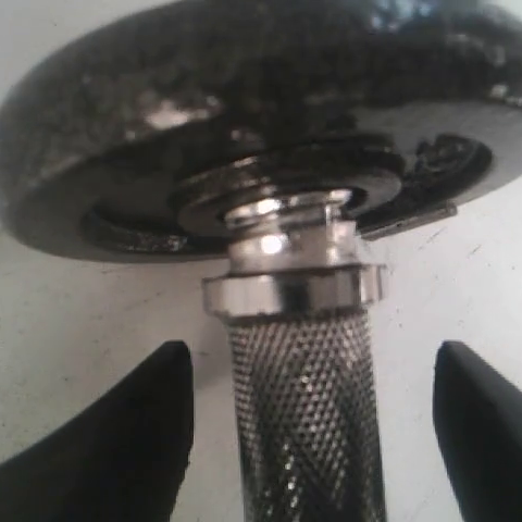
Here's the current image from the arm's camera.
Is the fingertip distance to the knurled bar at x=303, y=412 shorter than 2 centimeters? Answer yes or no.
no
